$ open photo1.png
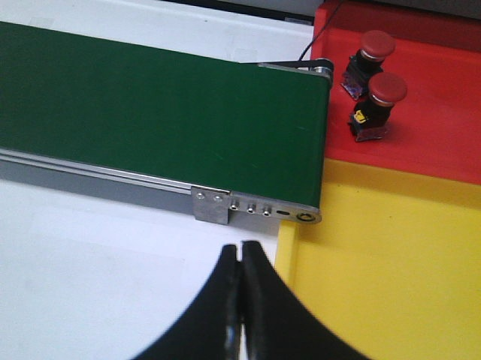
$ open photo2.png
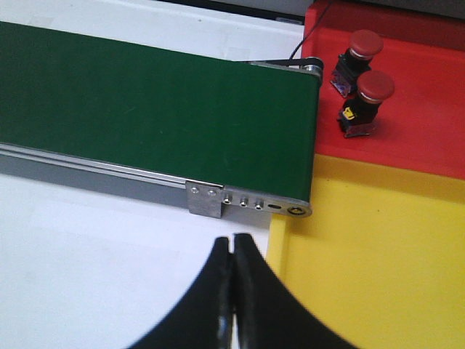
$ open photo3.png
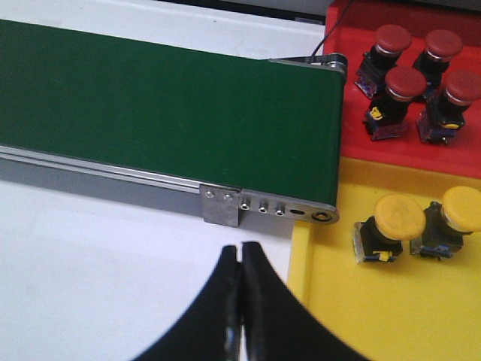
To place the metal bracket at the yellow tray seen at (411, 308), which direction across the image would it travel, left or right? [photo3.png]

Right

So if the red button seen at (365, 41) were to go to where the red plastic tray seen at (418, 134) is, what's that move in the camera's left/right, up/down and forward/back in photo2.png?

Right: 77 mm, then down: 101 mm, then forward: 33 mm

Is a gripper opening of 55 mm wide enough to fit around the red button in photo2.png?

Yes

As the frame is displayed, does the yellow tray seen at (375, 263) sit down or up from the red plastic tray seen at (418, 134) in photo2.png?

Down

